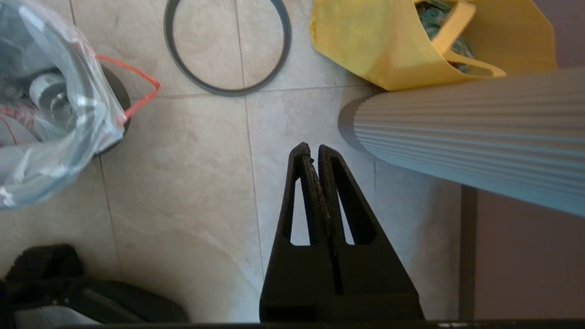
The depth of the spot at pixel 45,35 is 31.9 centimeters.
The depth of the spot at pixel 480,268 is 79.9 centimeters.
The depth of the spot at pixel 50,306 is 38.2 centimeters.
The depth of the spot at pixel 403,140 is 44.8 centimeters.
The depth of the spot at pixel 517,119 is 27.4 centimeters.
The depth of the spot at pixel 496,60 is 48.6 centimeters.
